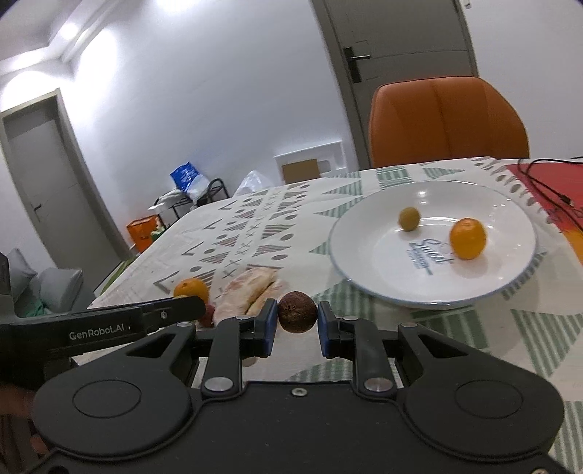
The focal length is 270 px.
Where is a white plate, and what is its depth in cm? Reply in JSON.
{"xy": [364, 252], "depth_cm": 27.6}
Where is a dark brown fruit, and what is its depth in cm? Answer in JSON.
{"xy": [297, 316], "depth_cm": 12.4}
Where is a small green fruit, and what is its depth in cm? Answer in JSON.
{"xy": [409, 219], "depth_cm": 28.2}
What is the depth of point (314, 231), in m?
0.352
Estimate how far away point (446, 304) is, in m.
0.158
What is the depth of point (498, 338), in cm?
15.2
